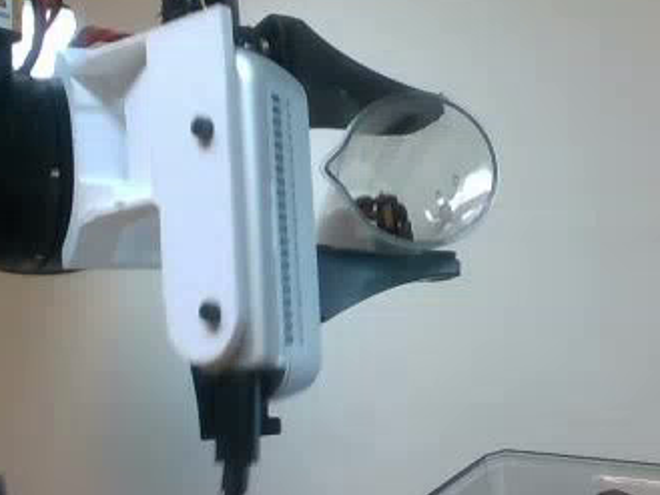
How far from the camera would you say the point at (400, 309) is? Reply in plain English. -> The point at (400, 309) lies at roughly 1282 mm from the camera.
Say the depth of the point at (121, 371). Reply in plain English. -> The distance between the lens and the point at (121, 371) is 1460 mm.
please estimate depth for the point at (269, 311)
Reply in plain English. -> The distance from the camera to the point at (269, 311) comes out to 296 mm.
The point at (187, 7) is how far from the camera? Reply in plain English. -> The point at (187, 7) lies at roughly 380 mm from the camera.
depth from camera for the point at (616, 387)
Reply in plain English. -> The point at (616, 387) sits 1164 mm from the camera.
